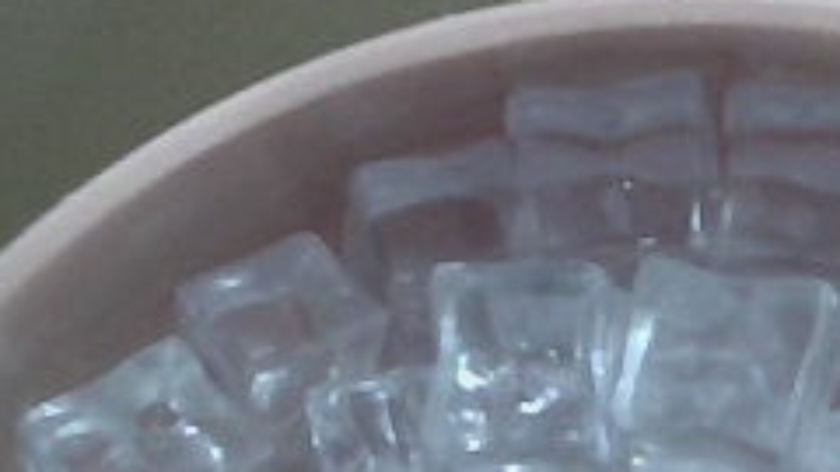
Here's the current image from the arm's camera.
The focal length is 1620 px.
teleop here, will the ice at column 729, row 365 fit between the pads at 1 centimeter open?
No
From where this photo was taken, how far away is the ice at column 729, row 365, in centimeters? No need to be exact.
~20 centimeters
